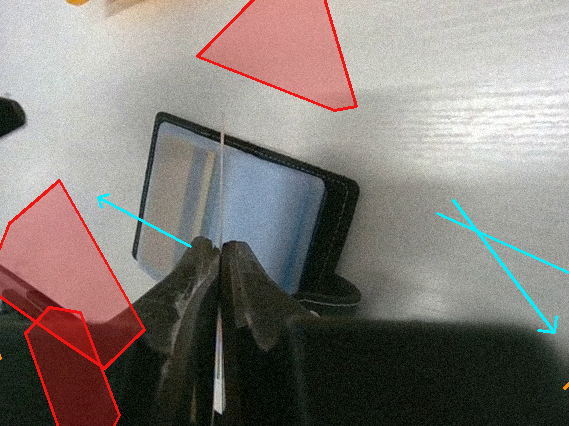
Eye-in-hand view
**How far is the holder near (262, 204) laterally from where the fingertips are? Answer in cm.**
right 1.9 centimetres

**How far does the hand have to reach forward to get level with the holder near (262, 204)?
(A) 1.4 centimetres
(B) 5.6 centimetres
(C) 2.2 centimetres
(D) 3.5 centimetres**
(B) 5.6 centimetres

